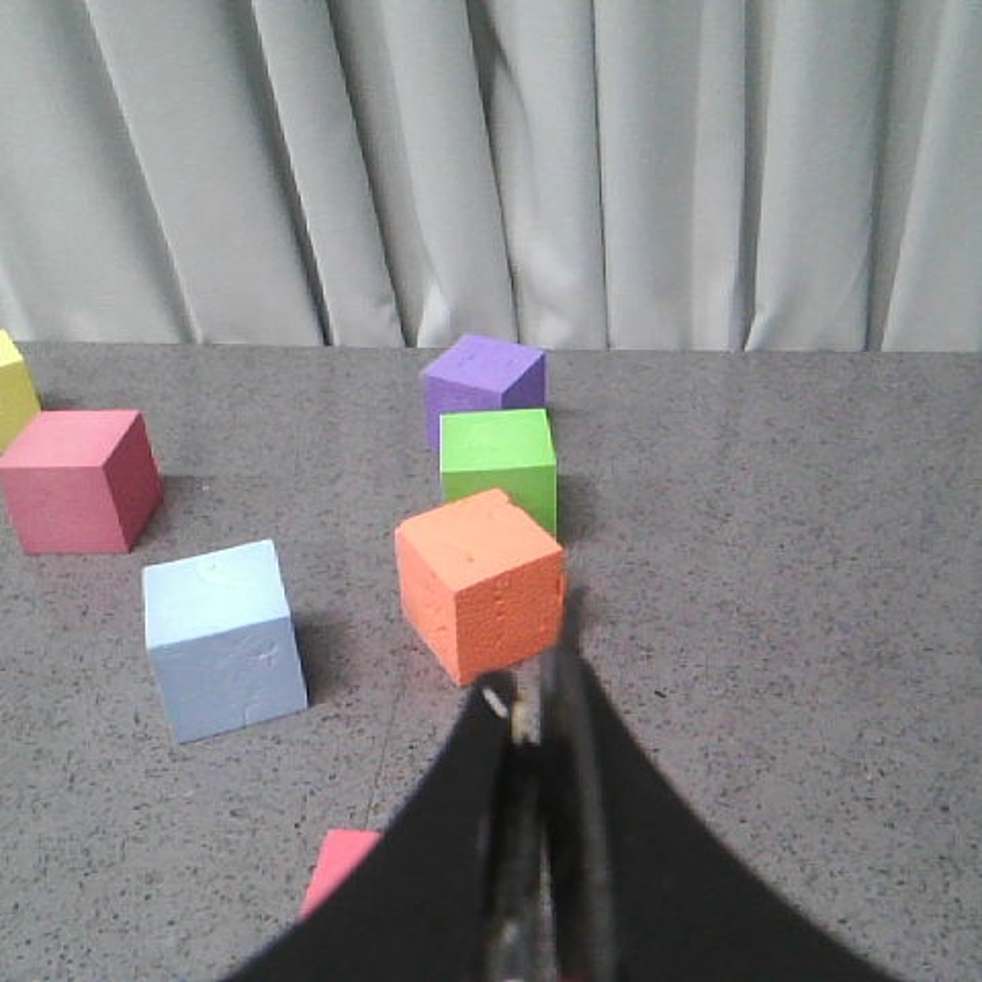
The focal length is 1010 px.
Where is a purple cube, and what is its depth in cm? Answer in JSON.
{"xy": [479, 373], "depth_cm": 62.0}
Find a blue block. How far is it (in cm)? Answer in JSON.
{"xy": [221, 643], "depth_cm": 43.7}
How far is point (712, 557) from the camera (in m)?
0.558
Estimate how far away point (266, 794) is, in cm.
43.3
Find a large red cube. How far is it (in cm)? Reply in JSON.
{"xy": [80, 475], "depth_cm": 54.4}
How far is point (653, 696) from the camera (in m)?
0.473
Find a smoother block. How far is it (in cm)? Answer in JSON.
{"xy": [479, 567], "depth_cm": 46.1}
